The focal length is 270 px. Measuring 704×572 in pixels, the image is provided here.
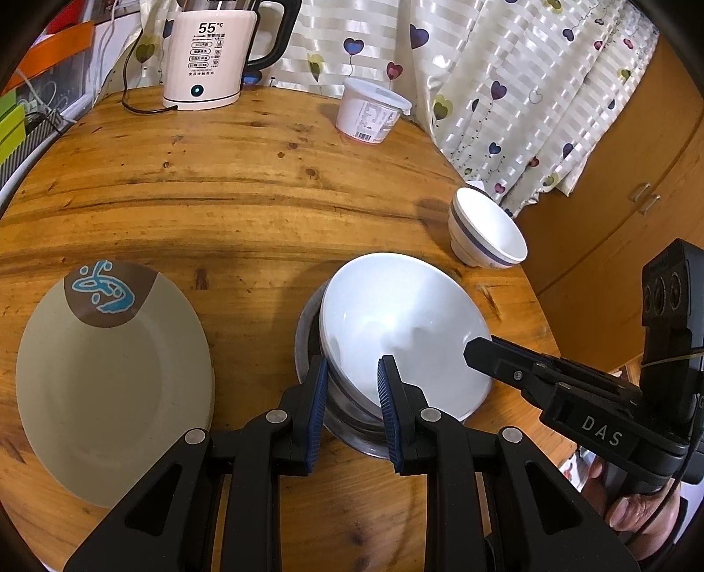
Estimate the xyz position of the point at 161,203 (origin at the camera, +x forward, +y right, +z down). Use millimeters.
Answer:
(199, -178, -86)

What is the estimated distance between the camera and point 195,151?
250mm

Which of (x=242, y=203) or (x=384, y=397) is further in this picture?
(x=242, y=203)

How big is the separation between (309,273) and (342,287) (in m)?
0.07

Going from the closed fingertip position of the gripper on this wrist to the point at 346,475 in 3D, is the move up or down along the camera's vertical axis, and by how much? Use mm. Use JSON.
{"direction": "down", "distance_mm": 82}

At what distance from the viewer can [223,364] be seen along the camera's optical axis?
158 millimetres

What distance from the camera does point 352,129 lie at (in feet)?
1.22

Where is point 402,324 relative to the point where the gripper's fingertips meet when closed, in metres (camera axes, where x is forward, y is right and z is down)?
(0.050, 0.036, -0.014)

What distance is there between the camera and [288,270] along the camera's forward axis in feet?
0.70

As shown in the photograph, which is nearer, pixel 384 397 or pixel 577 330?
pixel 384 397

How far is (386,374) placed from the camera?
0.336 feet

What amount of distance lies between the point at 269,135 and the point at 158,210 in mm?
197

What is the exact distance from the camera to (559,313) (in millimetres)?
786

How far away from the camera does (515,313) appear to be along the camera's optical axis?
0.987ft

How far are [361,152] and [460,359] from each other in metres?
0.33

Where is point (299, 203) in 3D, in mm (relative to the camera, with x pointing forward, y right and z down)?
(259, -51, -91)

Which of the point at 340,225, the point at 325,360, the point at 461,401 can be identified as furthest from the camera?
the point at 340,225

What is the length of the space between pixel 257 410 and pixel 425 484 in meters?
0.13

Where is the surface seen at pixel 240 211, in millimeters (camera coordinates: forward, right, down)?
(227, -101, -77)

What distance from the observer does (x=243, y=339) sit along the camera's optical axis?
0.17m

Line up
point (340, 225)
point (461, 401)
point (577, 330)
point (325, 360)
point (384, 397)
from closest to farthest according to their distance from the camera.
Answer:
point (384, 397), point (325, 360), point (461, 401), point (340, 225), point (577, 330)

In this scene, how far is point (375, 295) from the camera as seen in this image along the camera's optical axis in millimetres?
171

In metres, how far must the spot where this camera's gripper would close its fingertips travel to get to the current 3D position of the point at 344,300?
0.04

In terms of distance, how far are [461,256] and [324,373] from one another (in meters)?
0.25

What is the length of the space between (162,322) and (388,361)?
0.414 feet

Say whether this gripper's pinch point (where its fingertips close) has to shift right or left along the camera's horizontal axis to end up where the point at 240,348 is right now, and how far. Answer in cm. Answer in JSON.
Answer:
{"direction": "left", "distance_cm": 7.2}

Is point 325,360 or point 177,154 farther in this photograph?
point 177,154
